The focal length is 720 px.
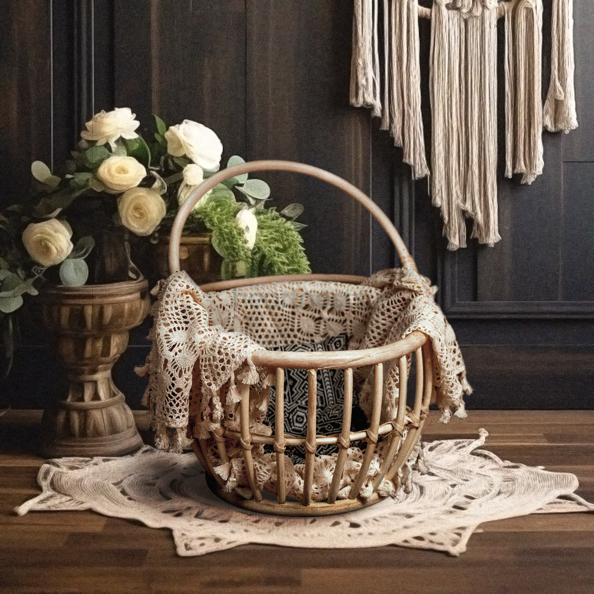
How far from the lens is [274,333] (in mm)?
1814

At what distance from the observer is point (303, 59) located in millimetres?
2152

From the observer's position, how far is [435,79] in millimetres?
2090

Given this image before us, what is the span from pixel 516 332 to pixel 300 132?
2.95 feet

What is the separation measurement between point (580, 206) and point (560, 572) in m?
1.27

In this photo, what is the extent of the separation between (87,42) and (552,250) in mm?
1523

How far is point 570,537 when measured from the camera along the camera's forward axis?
4.39ft

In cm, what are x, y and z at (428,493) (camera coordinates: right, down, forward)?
(28, 41, 152)

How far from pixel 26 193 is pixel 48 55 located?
41 cm

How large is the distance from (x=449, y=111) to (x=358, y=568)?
138cm

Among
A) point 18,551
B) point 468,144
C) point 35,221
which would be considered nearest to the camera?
point 18,551

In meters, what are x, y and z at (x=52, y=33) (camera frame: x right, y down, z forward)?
(-0.72, -0.78, 2.13)

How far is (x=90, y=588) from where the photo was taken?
1157 mm

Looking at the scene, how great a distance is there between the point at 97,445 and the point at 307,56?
126cm

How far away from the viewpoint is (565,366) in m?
2.21

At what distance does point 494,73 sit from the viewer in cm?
209

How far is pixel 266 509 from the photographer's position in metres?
1.39

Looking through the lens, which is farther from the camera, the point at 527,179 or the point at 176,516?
the point at 527,179

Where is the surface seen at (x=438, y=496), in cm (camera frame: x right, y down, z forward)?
(30, 42, 151)

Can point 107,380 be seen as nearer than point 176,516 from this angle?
No

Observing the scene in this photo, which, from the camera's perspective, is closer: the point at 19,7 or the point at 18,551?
the point at 18,551

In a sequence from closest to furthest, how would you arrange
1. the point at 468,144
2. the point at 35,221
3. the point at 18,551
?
the point at 18,551 < the point at 35,221 < the point at 468,144

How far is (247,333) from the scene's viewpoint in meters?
1.78
